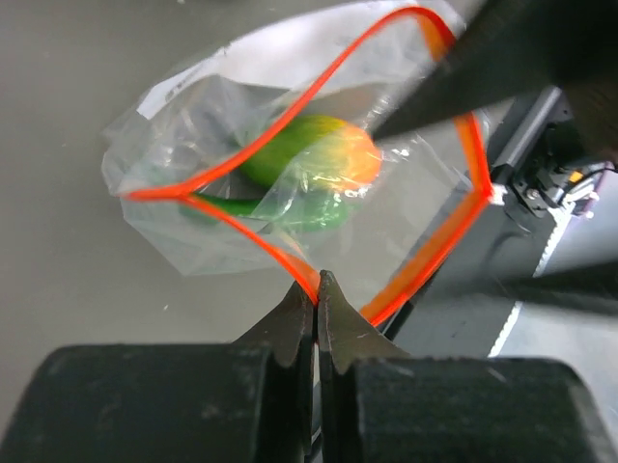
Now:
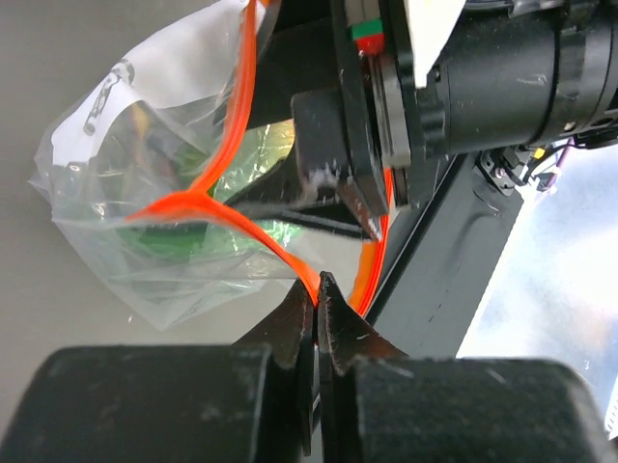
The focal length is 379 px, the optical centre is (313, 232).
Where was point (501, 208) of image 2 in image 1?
[532, 230]
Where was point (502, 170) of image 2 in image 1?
[535, 191]
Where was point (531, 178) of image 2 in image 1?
[566, 202]
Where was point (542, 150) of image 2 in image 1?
[578, 174]
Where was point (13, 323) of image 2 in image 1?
[67, 303]
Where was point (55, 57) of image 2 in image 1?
[121, 68]
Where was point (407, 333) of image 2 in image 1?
[429, 346]
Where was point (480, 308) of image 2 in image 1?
[505, 328]
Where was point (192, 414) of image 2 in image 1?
on the gripper
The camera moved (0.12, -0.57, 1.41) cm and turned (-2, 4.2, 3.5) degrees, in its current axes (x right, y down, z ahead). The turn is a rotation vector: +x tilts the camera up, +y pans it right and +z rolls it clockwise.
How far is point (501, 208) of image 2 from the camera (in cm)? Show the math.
Match in image 1: (532, 230)
Lens distortion: small
With the camera's turn undone = (532, 230) rotated by (2, -4.2, -3.5) degrees = (496, 205)
Shift in x = 496 - 501 = -5 px, too small to triangulate
Depth: about 46.9 cm
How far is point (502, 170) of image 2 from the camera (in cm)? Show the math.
Match in image 1: (535, 191)
Lens distortion: small
With the camera's turn undone = (535, 191) rotated by (2, -4.2, -3.5) degrees = (497, 167)
Shift in x = 497 - 502 = -5 px, too small to triangulate
Depth: about 45.8 cm
